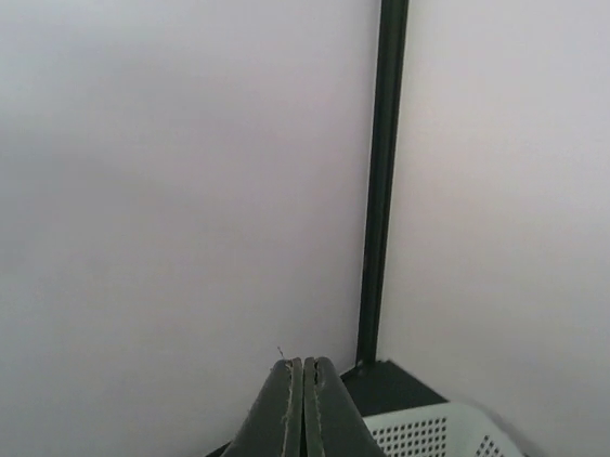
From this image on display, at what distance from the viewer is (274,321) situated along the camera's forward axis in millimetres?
685

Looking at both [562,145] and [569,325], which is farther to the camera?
[569,325]

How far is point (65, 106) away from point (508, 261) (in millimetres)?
572

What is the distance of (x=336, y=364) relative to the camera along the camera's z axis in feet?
2.74

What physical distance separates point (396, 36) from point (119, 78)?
0.40 metres

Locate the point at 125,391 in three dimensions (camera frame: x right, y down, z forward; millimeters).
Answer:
(-238, 216, 547)

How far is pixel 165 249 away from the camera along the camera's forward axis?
52.1 centimetres

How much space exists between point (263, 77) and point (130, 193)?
218 mm

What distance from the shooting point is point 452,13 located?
22.18 inches

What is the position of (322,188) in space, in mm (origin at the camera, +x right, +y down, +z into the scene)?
(26, -61, 660)

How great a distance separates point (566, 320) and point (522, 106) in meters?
0.28

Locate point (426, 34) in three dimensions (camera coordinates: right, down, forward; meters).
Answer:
(0.170, -0.273, 0.600)

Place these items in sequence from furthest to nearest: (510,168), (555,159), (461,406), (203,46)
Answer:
1. (461,406)
2. (510,168)
3. (555,159)
4. (203,46)

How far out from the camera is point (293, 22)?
53.4cm

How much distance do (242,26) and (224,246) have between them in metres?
0.28

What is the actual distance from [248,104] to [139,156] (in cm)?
15.2

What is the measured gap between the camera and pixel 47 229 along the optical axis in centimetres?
42.7

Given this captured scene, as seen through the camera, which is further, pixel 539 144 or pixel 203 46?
pixel 539 144

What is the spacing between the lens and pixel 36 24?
14.54 inches

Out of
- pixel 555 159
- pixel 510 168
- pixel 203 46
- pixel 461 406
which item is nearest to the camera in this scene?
pixel 203 46

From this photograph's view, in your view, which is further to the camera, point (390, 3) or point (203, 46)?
point (390, 3)

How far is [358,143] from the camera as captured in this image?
2.226ft

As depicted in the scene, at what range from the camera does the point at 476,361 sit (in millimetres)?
679
